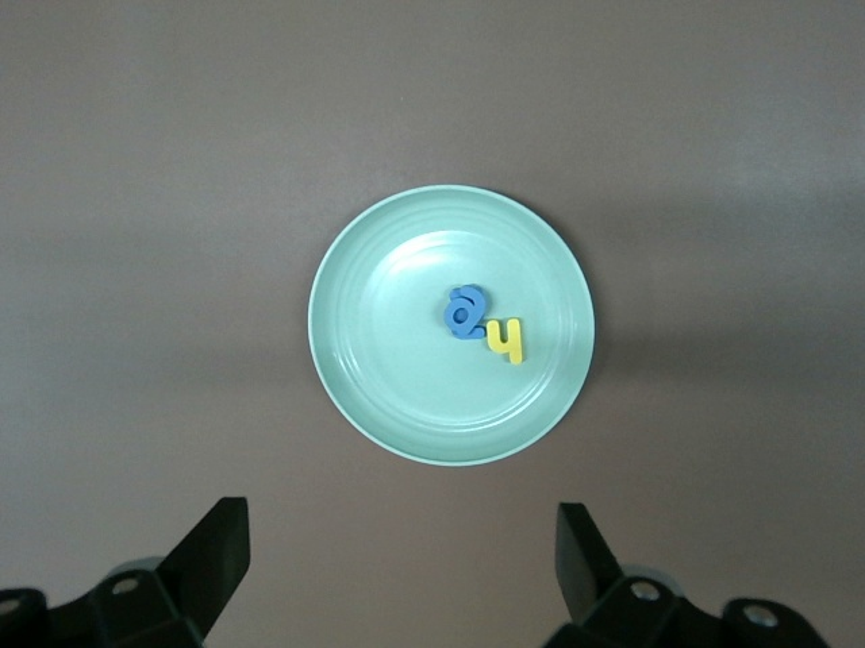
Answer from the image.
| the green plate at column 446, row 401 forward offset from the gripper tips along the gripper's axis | 228 mm |
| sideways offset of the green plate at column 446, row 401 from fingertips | Right 17 mm |
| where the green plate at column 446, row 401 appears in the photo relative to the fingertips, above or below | Above |
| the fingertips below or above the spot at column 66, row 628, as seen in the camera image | Above |
